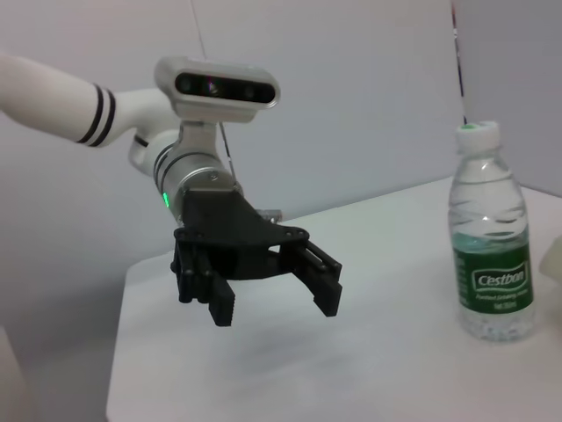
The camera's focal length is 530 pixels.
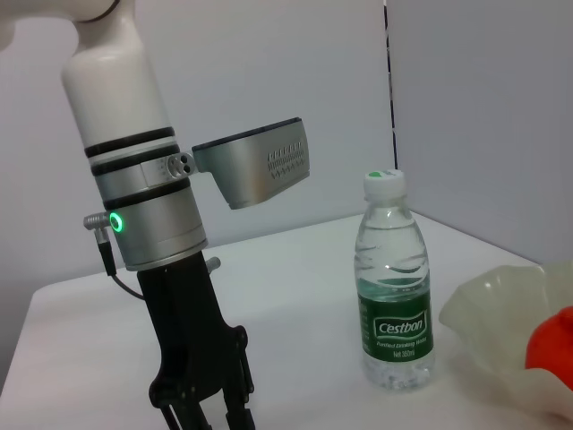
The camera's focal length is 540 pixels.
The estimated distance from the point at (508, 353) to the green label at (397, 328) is 11.5 cm.
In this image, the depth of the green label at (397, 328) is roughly 43.0 cm.
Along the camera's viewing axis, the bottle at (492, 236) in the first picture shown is 41.5 cm out.
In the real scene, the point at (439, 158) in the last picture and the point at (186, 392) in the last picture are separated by 59.7 cm, point to point.
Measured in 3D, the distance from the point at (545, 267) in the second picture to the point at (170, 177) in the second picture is 37.6 cm.
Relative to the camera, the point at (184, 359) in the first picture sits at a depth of 52.2 cm.
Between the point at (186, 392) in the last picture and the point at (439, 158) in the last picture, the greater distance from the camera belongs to the point at (439, 158) in the last picture.
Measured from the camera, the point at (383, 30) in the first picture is 84.5 cm away.
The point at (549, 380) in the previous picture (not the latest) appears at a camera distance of 38.9 cm.
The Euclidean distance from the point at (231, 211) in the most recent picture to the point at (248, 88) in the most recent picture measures 19.8 cm.
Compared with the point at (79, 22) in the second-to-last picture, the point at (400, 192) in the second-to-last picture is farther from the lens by 15.7 cm.
